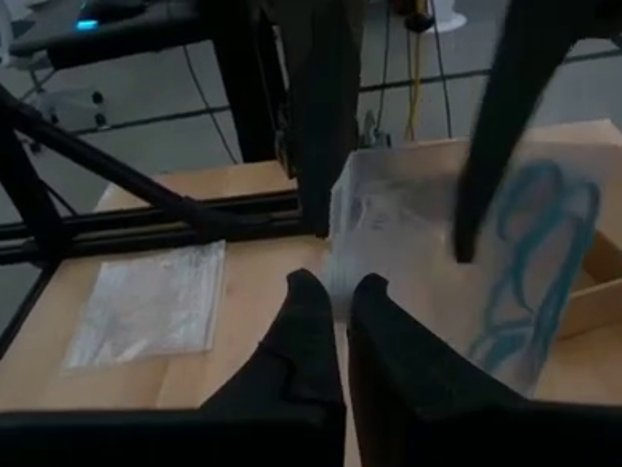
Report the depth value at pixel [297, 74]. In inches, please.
4.7 inches.
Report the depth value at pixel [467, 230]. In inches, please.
5.0 inches.
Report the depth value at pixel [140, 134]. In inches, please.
103.0 inches.
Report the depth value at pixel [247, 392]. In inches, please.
2.4 inches.
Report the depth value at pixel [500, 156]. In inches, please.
4.4 inches.
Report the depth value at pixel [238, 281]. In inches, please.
23.4 inches.
